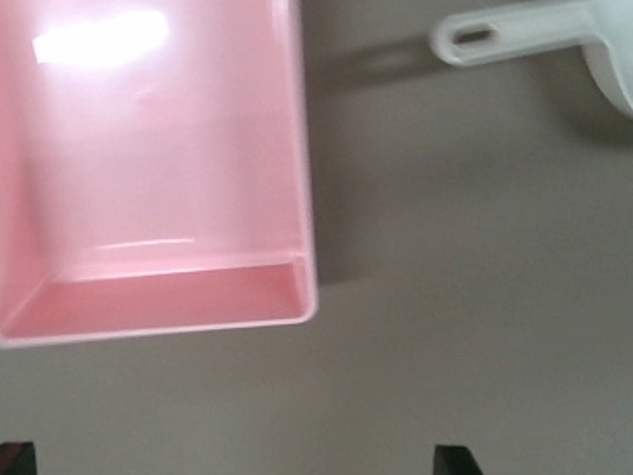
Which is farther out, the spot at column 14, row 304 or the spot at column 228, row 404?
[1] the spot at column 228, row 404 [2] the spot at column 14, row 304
1
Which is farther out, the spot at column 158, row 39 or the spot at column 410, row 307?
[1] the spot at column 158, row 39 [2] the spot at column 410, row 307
2
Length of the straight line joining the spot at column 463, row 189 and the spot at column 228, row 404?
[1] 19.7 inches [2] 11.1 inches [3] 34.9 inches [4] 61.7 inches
2
